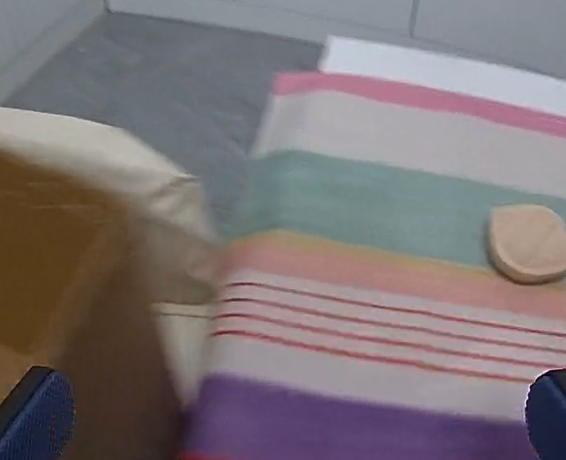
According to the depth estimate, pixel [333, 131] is 0.439m from the camera.
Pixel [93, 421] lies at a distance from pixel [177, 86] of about 1.152m.
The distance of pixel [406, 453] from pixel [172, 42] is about 1.306m.
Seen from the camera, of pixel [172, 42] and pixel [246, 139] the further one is pixel [172, 42].
